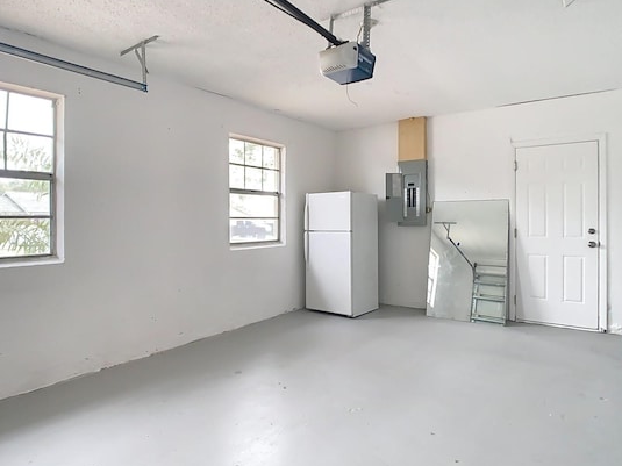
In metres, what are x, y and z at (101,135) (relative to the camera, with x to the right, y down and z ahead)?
(-1.77, -0.83, 3.20)

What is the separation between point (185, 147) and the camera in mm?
3887

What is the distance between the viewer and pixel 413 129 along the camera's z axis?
5382mm

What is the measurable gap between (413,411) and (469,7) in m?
2.65

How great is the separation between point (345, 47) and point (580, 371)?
315 centimetres

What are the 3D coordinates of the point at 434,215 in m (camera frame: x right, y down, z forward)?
(1.68, -0.24, 5.33)

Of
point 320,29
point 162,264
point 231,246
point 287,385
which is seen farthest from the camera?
point 231,246

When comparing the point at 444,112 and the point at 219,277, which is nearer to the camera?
the point at 219,277

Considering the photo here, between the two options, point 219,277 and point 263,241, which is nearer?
point 219,277

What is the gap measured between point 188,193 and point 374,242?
2680mm

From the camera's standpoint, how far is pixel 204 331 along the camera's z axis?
162 inches

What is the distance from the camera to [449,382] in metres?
3.00

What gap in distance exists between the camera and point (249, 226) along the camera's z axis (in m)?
4.83

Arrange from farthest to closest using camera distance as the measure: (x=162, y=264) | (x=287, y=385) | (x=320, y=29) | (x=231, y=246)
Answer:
(x=231, y=246)
(x=162, y=264)
(x=287, y=385)
(x=320, y=29)

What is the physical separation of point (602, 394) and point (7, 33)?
16.2 ft

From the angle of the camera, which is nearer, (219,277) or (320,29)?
(320,29)

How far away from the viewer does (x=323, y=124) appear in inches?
224

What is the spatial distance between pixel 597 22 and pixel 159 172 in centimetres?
367

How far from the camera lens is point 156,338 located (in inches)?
144

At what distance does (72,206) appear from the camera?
3018mm

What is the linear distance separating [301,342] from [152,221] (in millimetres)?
1908

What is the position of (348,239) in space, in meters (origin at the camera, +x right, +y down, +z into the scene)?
(0.47, 0.09, 4.92)

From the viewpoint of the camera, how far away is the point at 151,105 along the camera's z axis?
11.7 feet
